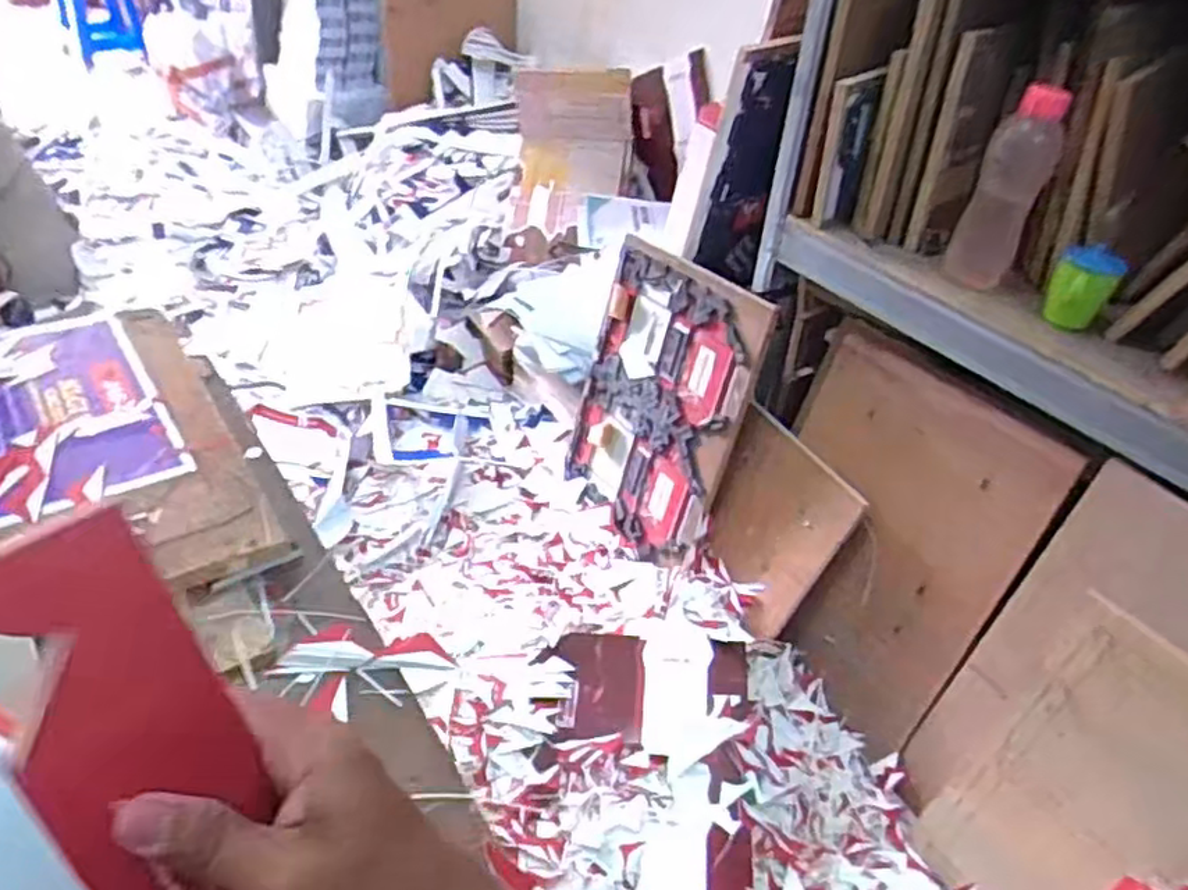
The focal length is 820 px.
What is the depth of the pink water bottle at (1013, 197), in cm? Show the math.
Opposite edges: (1051, 83), (963, 286)
Physical size ≈ 31.0 cm
Size in the image = √((1051 − 963)² + (286 − 83)²) = 221 px
Depth = focal length × physical size / size in the image = 820 × 31.0 / 221 = 115.0 cm
